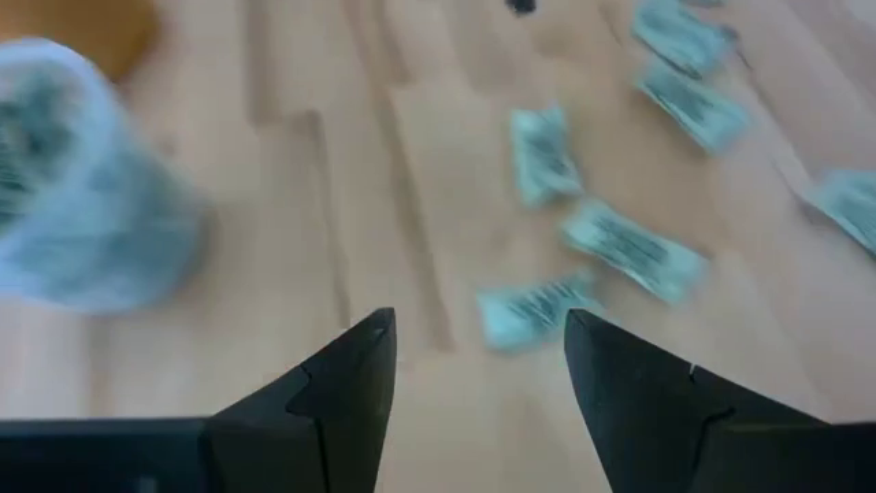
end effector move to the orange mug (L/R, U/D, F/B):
Left: 0.220 meters, up: 0.093 meters and forward: 0.207 meters.
